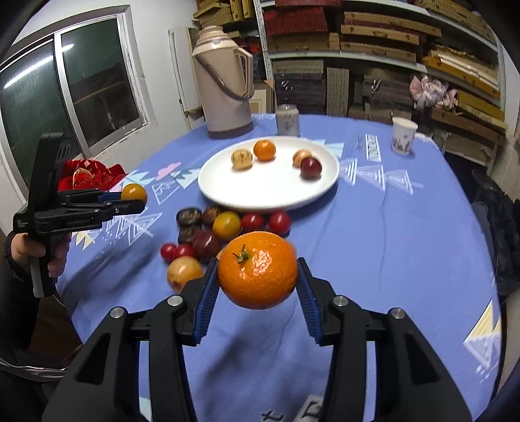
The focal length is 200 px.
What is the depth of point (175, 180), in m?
0.440
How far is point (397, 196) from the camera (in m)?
0.291
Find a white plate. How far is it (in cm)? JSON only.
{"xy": [273, 185], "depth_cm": 35.0}
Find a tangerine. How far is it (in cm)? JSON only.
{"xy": [257, 264], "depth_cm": 9.7}
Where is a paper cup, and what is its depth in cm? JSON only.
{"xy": [405, 129], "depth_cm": 35.2}
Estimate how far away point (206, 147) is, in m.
0.566
